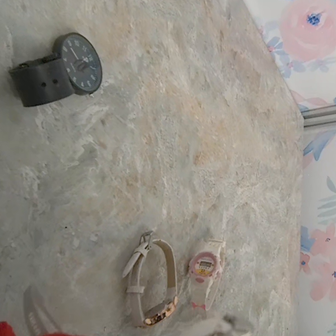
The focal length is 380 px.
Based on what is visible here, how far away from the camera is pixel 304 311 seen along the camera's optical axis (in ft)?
2.25

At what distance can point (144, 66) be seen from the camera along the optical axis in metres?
0.36

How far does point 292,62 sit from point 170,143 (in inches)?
16.42

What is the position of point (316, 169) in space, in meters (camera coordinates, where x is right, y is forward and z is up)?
(0.318, 0.762, -0.003)

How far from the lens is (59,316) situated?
269mm

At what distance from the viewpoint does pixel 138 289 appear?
12.25 inches

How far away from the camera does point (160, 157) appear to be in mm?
370

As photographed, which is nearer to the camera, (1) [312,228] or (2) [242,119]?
(2) [242,119]

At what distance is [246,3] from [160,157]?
36.2 cm

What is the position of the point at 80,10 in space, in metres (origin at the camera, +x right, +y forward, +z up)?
(-0.062, 0.310, 0.112)

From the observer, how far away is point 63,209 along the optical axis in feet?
0.92

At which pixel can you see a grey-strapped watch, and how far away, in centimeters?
[152,281], 34.3 centimeters

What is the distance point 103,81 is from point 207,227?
0.616 feet

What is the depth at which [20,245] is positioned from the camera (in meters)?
0.25

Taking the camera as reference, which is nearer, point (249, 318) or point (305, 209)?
point (249, 318)

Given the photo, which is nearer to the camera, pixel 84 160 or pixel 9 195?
pixel 9 195

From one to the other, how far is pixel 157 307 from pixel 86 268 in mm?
74

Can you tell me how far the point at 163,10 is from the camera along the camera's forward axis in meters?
0.40
